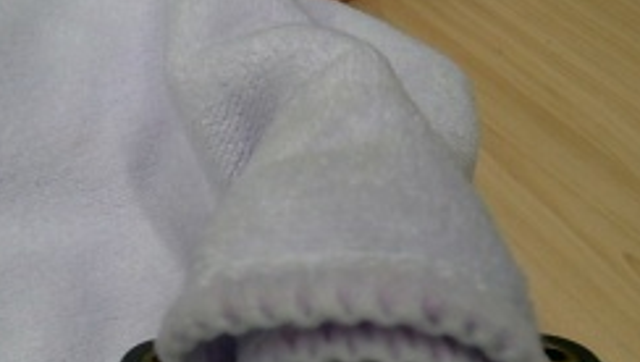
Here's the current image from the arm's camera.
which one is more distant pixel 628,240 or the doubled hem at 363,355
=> pixel 628,240
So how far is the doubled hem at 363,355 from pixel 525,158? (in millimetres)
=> 255
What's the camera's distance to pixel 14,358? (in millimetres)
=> 136
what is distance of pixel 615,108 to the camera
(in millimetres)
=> 315
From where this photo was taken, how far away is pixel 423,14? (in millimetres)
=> 359
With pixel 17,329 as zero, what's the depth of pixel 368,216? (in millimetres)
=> -75
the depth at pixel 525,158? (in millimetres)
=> 291
